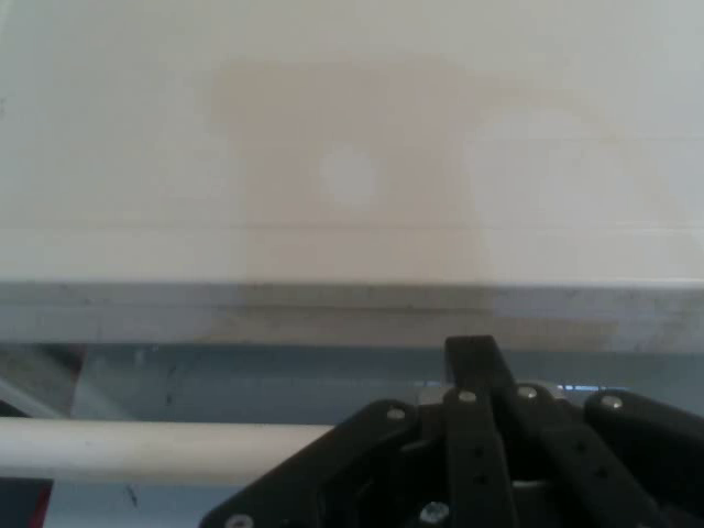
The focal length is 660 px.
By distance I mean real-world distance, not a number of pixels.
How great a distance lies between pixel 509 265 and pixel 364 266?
4.4cm

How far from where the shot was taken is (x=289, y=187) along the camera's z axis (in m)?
0.218

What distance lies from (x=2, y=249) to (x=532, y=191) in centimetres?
17.0

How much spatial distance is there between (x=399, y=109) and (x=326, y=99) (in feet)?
0.086

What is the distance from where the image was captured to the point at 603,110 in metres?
0.222

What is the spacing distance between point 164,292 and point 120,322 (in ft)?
0.093

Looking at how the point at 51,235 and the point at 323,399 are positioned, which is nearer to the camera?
the point at 51,235

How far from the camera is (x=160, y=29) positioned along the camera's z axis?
253 millimetres

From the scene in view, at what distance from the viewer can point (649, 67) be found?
0.752 ft

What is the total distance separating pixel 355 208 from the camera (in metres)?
0.213

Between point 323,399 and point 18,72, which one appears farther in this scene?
point 323,399

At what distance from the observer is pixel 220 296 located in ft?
0.693

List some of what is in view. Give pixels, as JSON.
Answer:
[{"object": "pale handle bar", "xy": [154, 451]}]

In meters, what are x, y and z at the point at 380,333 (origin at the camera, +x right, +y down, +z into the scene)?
(0.009, 0.024, 0.227)

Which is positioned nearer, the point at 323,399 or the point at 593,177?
the point at 593,177

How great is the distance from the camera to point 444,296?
20.5cm

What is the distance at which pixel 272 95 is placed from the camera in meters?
0.235

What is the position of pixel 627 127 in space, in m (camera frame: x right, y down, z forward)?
(0.090, -0.045, 0.219)
